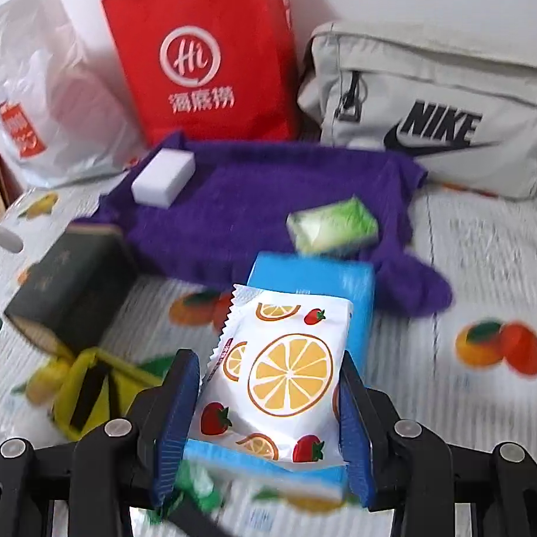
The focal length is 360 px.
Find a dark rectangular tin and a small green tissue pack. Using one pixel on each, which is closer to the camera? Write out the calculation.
Dark rectangular tin: at (71, 282), depth ≈ 27.3 cm
Small green tissue pack: at (335, 223), depth ≈ 31.7 cm
Compare the depths: 27.3 < 31.7
Closer: dark rectangular tin
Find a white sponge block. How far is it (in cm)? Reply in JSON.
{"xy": [163, 172], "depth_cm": 42.6}
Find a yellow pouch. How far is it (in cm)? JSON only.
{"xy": [88, 390], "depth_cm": 23.8}
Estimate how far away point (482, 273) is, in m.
0.295
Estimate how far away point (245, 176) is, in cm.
45.0
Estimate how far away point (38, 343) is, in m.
0.283
